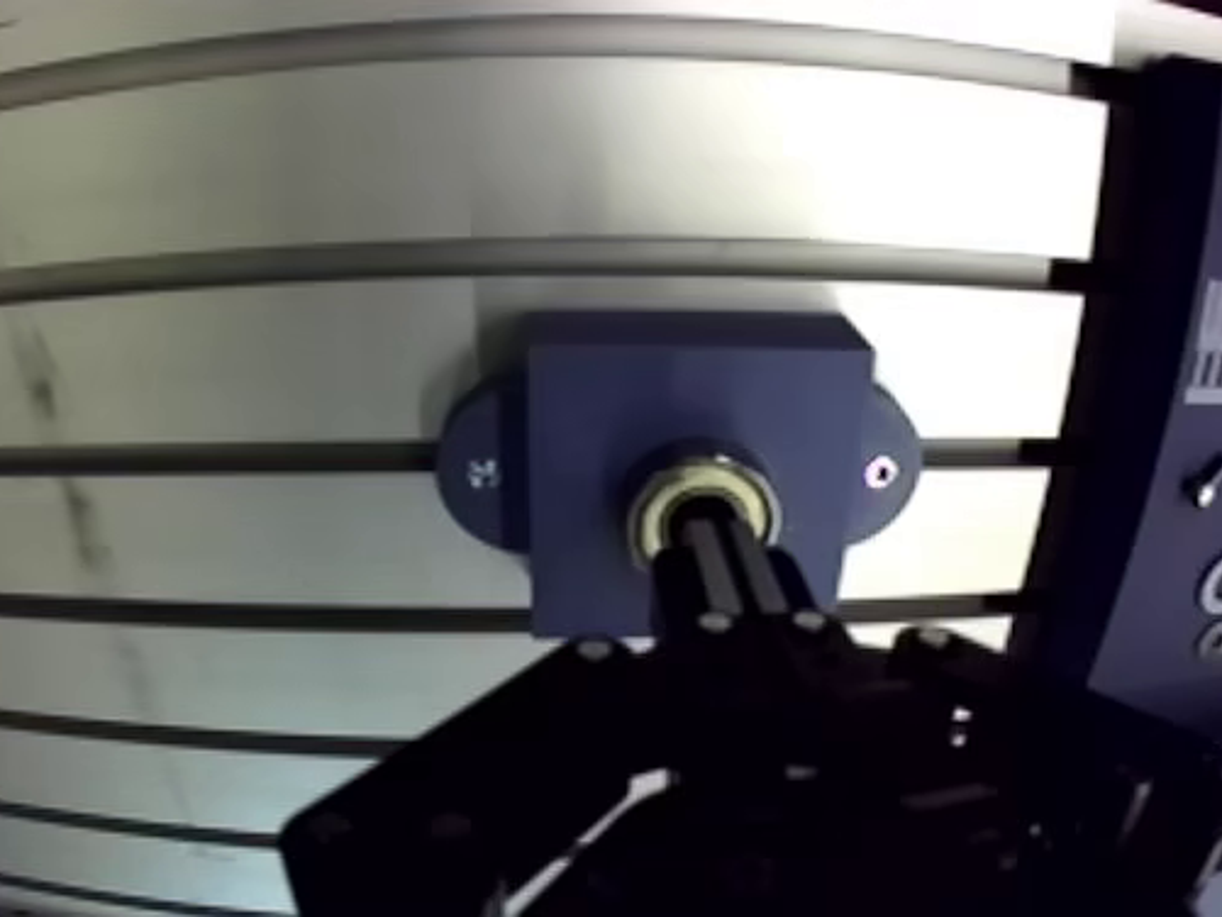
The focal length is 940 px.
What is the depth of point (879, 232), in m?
0.20
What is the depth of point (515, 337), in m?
0.21
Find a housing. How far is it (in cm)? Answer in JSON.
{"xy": [611, 403], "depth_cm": 19.7}
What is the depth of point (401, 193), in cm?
19.9
